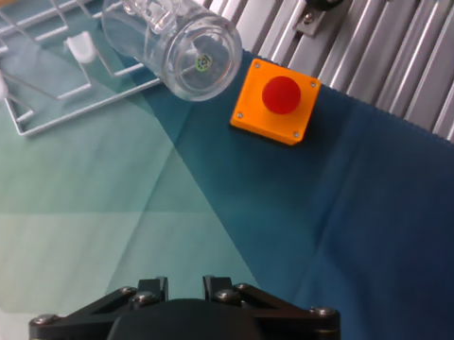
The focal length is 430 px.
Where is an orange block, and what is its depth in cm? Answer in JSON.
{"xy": [279, 93], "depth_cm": 44.2}
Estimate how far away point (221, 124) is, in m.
0.525
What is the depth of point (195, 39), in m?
0.342
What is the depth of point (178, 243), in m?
0.514
